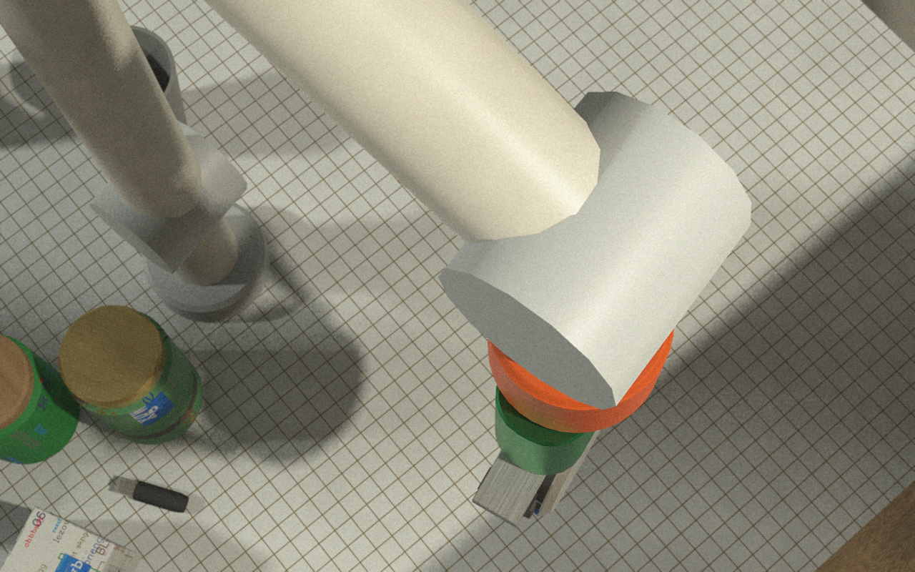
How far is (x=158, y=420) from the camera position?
906 millimetres

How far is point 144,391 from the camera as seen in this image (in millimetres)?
851

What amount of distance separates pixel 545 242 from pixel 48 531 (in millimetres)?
600

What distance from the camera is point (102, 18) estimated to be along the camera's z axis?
618mm

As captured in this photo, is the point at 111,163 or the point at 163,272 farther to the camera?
the point at 163,272

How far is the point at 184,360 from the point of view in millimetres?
921

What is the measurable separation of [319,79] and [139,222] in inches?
18.84

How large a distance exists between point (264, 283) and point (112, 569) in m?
0.242

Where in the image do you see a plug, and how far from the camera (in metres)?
(152,495), 0.950 metres

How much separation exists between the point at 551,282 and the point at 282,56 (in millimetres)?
103

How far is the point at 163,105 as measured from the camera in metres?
0.734

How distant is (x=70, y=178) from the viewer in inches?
40.77

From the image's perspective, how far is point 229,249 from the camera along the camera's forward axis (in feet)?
3.118

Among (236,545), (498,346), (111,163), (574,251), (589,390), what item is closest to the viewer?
(574,251)

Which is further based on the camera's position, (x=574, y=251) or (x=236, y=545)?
(x=236, y=545)

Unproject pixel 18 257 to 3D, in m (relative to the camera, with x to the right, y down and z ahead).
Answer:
(-0.342, -0.022, 1.016)

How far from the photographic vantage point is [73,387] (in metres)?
0.847

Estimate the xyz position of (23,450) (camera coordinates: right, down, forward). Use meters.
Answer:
(-0.306, 0.116, 0.920)
